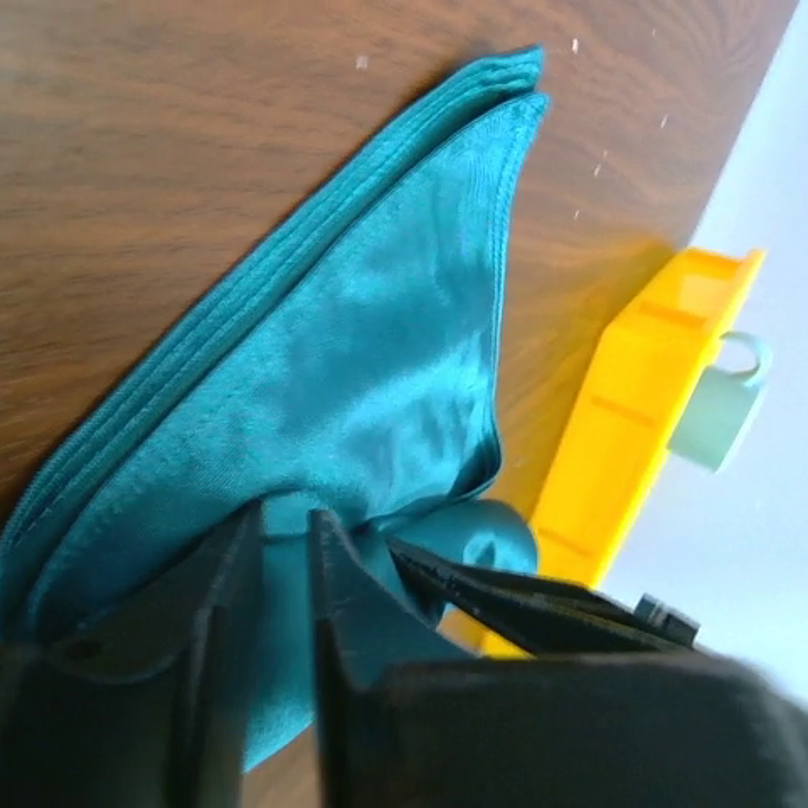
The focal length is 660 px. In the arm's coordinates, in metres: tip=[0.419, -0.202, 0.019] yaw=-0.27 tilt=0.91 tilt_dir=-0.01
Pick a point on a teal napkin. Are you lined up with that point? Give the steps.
Teal napkin: at (325, 379)
Spot straight below the gripper: (276, 513)
Offset right in the image: about 0.020 m
Offset up in the image: about 0.025 m
Image right, in the arm's axes = (cos(yaw), sin(yaw)) = (cos(-0.27), sin(-0.27)) = (0.964, -0.267)
Image up, in the arm's axes = (-sin(yaw), cos(yaw)) = (0.267, 0.964)
Move = offset right * image right + offset up * image up = 0.020 * (0.964, -0.267) + 0.025 * (0.267, 0.964) = (0.026, 0.019) m
New position = tip + move = (0.419, -0.202) + (0.026, 0.019) = (0.445, -0.183) m
Length of the move = sqrt(0.026^2 + 0.019^2) = 0.032 m
Lined up (within 0.02 m)? 0.032 >= 0.02, so no
